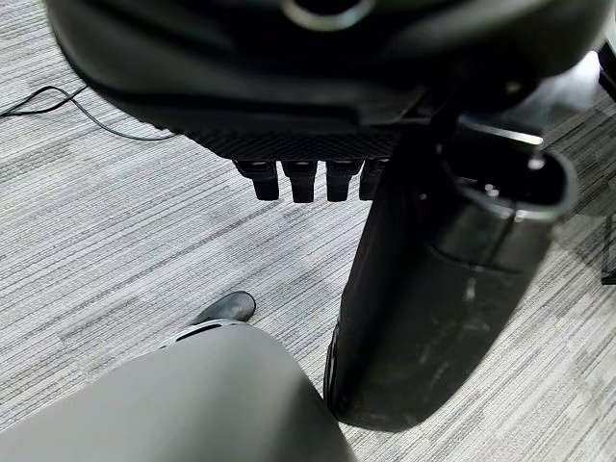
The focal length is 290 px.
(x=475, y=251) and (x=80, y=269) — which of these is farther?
(x=80, y=269)

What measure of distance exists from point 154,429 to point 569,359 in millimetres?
1072

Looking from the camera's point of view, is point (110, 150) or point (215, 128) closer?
point (215, 128)

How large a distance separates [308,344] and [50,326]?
0.474m

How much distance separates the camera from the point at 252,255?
62.7 centimetres

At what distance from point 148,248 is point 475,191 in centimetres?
63.8

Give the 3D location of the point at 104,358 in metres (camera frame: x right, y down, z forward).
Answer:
(-0.399, 0.212, 0.535)

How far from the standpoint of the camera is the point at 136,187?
58.8 cm

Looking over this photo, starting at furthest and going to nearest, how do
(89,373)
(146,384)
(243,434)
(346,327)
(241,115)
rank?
(89,373) → (146,384) → (243,434) → (346,327) → (241,115)

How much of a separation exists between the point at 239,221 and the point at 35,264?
36.6 centimetres

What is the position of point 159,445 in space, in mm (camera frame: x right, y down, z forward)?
(-57, 71, 102)

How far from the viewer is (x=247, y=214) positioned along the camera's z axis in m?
0.636

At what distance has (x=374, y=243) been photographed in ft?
0.232

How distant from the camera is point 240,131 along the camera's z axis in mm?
71

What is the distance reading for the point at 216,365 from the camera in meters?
0.149

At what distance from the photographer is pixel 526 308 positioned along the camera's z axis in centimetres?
80.3

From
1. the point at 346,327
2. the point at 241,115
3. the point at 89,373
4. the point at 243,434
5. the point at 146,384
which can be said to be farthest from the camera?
the point at 89,373

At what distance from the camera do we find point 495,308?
7.3 centimetres

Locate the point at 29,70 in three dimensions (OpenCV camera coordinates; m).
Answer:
(-0.581, -0.340, 0.566)

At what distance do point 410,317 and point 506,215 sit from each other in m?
0.033

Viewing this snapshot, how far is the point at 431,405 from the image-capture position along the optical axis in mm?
97

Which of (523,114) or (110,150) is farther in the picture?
(110,150)

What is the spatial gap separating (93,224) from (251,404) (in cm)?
60.3
